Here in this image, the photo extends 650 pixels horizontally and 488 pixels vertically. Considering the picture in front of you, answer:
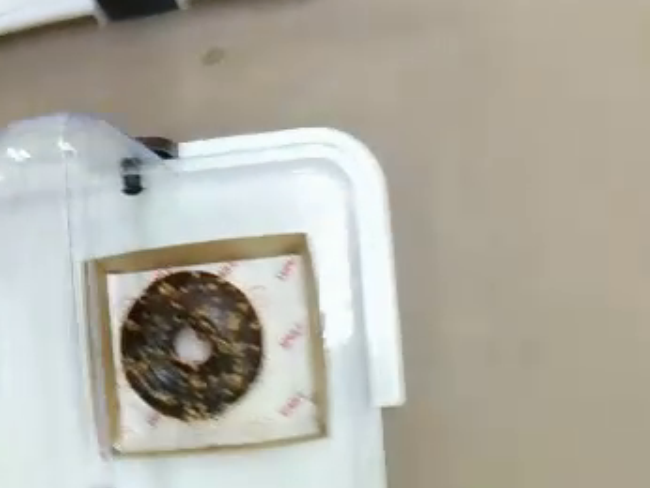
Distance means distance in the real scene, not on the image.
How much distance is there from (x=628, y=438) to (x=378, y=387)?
19.5cm

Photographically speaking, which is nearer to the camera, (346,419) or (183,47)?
(346,419)

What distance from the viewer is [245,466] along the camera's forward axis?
1.400 feet

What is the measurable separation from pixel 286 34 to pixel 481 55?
5.42 inches

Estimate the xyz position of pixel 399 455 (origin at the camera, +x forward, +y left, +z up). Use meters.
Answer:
(0.437, -0.052, -0.140)

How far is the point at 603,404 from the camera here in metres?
0.45

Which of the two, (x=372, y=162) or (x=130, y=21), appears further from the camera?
(x=130, y=21)

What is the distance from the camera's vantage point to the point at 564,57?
467 millimetres

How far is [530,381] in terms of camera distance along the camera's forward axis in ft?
1.46

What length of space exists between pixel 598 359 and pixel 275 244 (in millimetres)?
238

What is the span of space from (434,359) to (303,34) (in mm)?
240

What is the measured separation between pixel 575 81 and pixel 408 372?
0.793 ft

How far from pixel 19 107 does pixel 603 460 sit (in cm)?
49.1

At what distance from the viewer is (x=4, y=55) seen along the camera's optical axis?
458 millimetres

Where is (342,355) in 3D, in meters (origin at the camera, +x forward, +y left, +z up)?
(0.429, -0.012, -0.071)

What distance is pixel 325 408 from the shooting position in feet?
1.38

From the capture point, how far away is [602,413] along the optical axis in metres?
0.44

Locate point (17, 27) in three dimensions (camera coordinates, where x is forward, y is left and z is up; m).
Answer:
(0.435, 0.214, 0.161)

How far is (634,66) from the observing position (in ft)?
1.54

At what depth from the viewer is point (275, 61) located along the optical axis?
0.46m
